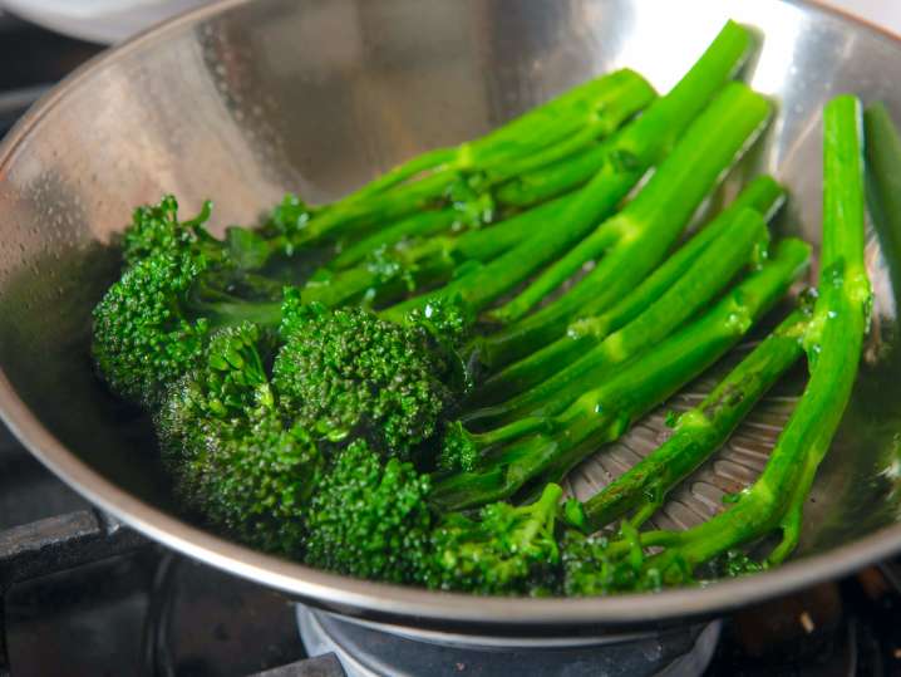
Operator: What's the depth to the dark green floret at pixel column 239, row 446?
Robot: 0.348 meters
Operator: I want to know how far the green vegetable at pixel column 815, row 401 is from the camera.
Robot: 0.388 meters
Operator: How far off is pixel column 580, row 13 from whoever took this picture?
Robot: 0.480 meters
